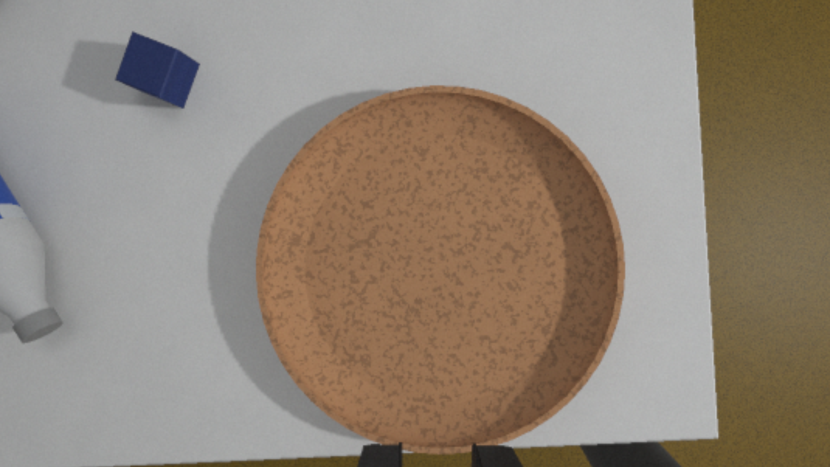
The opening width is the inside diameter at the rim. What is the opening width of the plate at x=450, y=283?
259 millimeters
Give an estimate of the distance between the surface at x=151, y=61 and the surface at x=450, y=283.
274 millimeters
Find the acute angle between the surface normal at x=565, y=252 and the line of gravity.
1 degree
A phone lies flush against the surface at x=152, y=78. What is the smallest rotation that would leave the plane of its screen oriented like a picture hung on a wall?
90 degrees
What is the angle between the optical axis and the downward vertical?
4 degrees
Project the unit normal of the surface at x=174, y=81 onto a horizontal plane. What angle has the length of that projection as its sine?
89 degrees
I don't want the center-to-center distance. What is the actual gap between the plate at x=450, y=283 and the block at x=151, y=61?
104 millimeters
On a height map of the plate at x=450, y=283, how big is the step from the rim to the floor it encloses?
22 millimeters
